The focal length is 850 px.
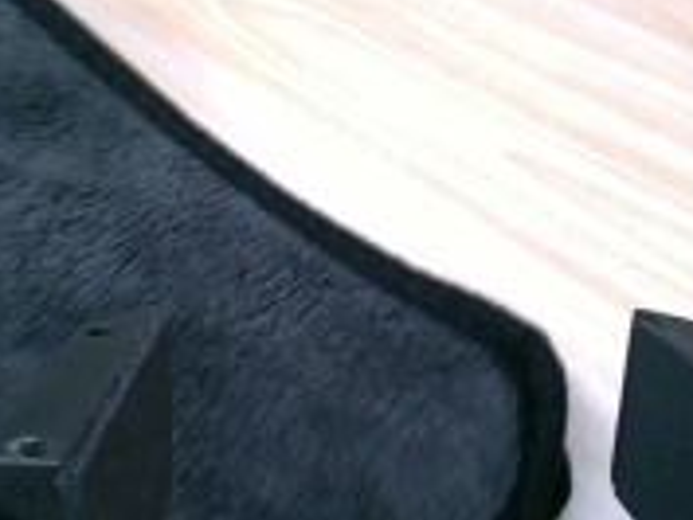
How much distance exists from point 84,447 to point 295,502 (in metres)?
0.084

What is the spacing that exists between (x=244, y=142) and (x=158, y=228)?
1.61 inches

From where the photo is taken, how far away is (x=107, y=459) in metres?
0.074

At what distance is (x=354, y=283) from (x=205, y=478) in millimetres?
50

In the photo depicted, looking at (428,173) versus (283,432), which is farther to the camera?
(428,173)

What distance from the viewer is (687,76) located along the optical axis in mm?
223

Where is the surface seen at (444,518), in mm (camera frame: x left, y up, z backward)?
(-17, -44, -144)

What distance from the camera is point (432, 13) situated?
0.243m

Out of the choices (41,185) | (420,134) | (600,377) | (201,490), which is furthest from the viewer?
(420,134)

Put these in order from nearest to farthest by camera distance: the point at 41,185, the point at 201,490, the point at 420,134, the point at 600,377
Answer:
the point at 201,490 → the point at 600,377 → the point at 41,185 → the point at 420,134

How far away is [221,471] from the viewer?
152 mm

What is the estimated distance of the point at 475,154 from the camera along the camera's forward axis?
0.209 m

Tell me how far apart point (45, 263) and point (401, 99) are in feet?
0.322

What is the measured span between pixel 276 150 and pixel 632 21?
10.5 cm

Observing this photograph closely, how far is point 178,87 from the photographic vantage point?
229mm

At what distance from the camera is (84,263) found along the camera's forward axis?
18.1cm

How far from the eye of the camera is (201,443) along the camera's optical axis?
0.511 feet

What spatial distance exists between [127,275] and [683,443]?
0.123 m

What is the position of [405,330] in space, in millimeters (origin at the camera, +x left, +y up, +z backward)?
(-11, -14, -169)

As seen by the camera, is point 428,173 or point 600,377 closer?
point 600,377

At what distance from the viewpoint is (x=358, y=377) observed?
6.40 inches

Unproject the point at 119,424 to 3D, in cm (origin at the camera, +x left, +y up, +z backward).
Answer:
(2.1, -1.5, -7.8)

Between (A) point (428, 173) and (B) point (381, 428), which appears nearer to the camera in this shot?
(B) point (381, 428)
